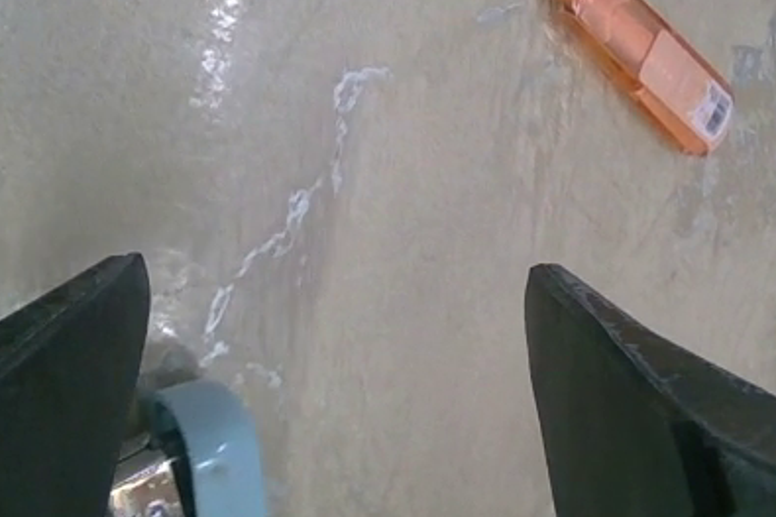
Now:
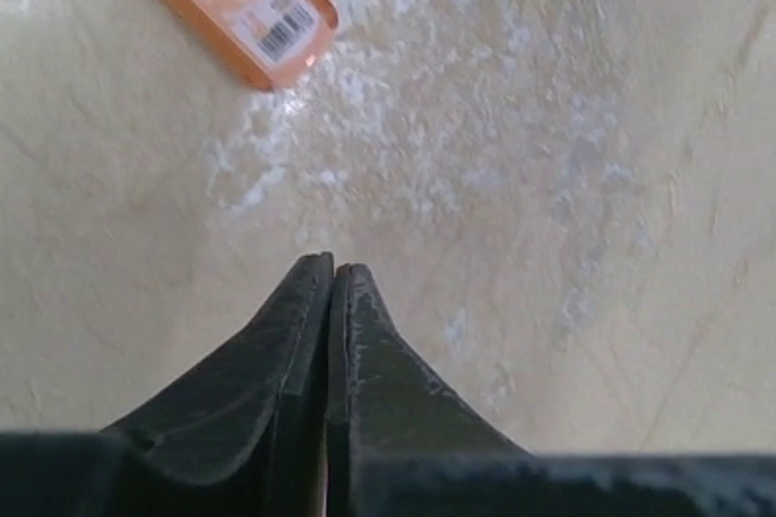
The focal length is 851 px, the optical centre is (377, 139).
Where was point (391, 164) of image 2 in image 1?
[757, 184]
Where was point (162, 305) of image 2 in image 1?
[654, 306]
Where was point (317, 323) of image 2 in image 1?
on the gripper
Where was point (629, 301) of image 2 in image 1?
out of view
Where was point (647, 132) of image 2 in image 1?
out of view
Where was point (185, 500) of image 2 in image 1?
on the gripper
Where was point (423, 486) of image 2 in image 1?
on the gripper
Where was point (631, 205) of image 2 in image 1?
out of view
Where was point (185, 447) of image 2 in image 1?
on the gripper
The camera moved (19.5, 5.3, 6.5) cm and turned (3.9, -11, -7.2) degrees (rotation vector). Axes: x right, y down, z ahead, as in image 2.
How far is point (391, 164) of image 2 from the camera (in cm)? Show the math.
Same point in image 1: (757, 184)
Lens distortion: small
Corrected for the turn = (757, 184) rotated by (-3.9, 11, 7.2) degrees = (964, 315)
Parallax in x = 964 - 391 = 573 px
Pixels from centre = 964 - 377 = 587 px
Depth = (focal length * move right - pixels from centre * move ahead) / parallax = (851 * 19.5 - 587 * 6.5) / 573 = (16594.5 - 3815.5) / 573 = 12779 / 573 = 22.3 cm
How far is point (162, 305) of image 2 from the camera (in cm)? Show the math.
Same point in image 1: (654, 306)
Lens distortion: small
Corrected for the turn = (654, 306) rotated by (-3.9, 11, 7.2) degrees = (826, 432)
Parallax in x = 826 - 162 = 664 px
Pixels from centre = 826 - 377 = 449 px
Depth = (focal length * move right - pixels from centre * move ahead) / parallax = (851 * 19.5 - 449 * 6.5) / 664 = (16594.5 - 2918.5) / 664 = 13676 / 664 = 20.6 cm
